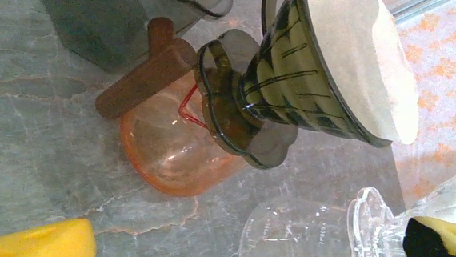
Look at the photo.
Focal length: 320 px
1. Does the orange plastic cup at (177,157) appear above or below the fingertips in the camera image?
above
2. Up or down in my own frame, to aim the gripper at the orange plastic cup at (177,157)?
down
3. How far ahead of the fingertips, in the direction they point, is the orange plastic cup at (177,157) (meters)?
0.148 m
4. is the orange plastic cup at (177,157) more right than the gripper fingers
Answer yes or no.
no
